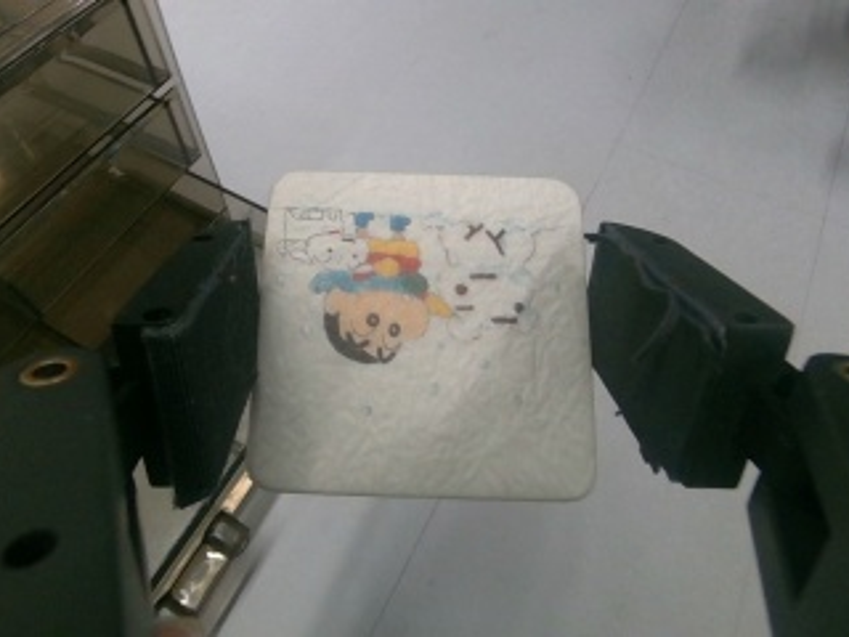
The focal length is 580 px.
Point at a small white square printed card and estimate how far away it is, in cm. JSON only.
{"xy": [420, 402], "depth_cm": 8.7}
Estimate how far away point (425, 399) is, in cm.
8.7
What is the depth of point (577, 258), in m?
0.09
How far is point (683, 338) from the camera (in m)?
0.07
